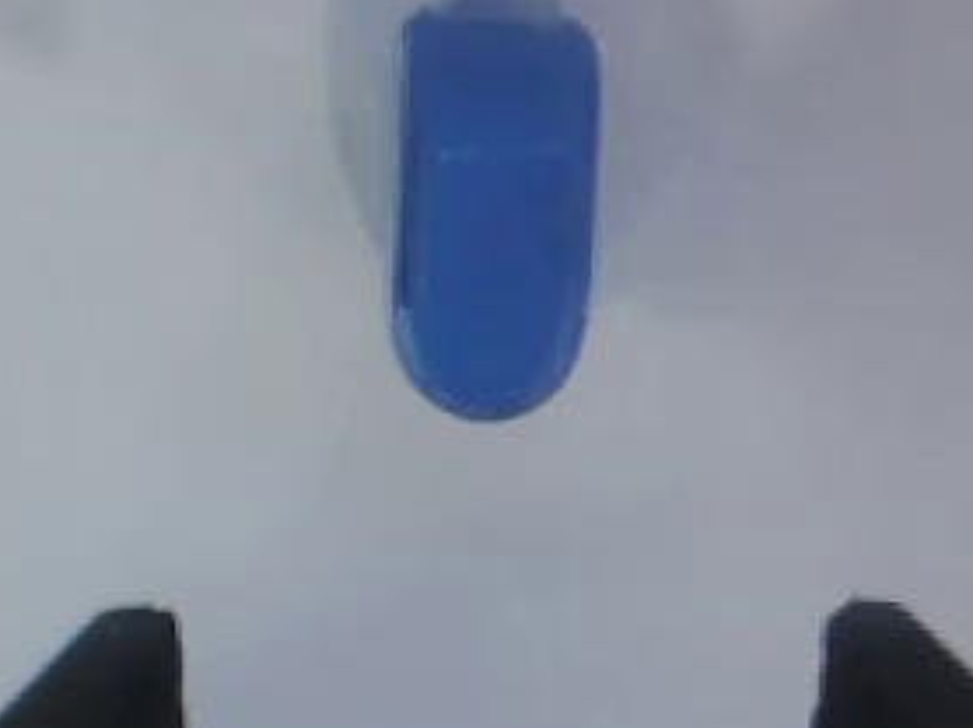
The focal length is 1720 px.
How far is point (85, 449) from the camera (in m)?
0.20
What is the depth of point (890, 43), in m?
0.19
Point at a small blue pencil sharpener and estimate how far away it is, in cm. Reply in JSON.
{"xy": [495, 89], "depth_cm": 16.4}
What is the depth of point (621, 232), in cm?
19.7
